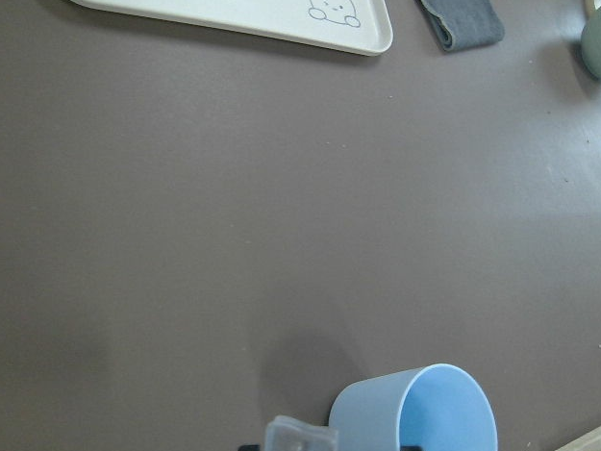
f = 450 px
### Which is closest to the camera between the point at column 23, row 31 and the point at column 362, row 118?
the point at column 23, row 31

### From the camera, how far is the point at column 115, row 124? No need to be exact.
about 11 in

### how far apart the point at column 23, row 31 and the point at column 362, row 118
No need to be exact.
about 10 in

